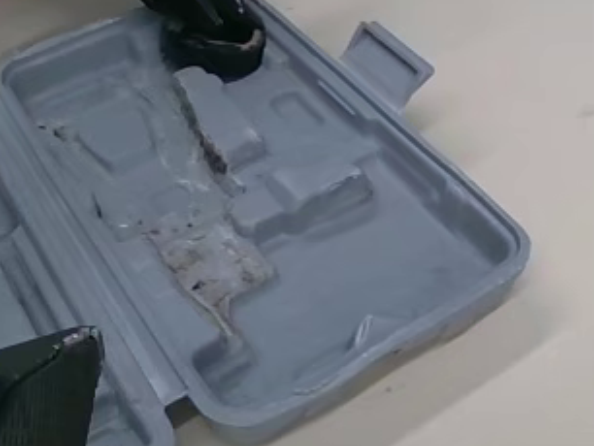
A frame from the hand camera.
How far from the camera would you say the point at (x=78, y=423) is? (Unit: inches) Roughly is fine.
4 in or so.
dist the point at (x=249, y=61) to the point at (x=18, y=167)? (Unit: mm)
Roughly 103 mm.
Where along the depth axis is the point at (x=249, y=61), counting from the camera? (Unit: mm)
Somewhere near 320 mm.
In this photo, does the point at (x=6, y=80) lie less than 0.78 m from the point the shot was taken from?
Yes.
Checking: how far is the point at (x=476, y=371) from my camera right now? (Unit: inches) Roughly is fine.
Looks like 9 in.
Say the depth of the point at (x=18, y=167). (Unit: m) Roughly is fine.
The camera is 0.28 m from the point at (x=18, y=167).
